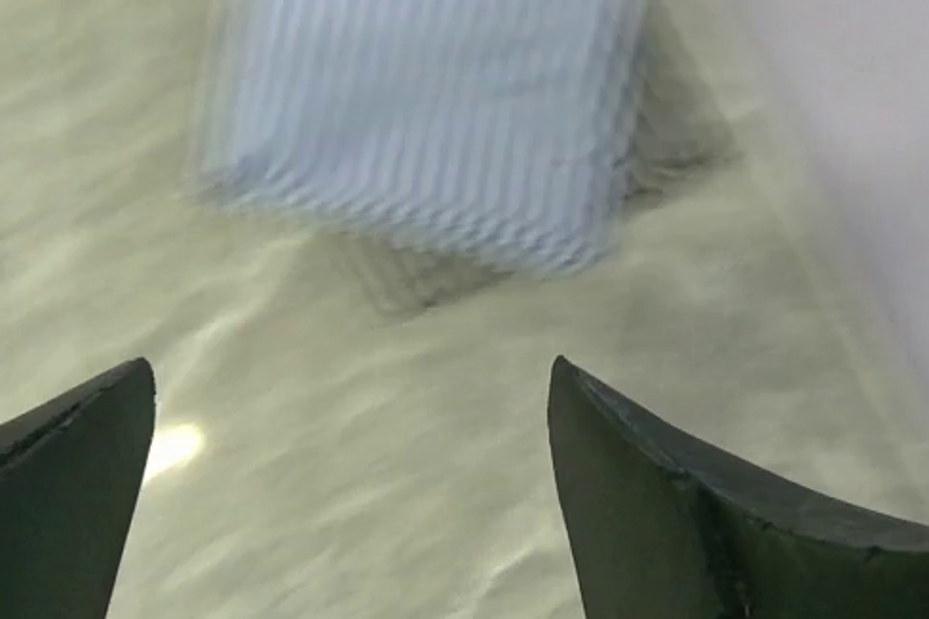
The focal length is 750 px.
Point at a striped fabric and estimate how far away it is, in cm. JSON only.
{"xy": [428, 88], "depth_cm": 38.0}
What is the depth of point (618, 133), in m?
0.383
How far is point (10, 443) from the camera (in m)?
0.098
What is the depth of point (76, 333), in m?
0.366
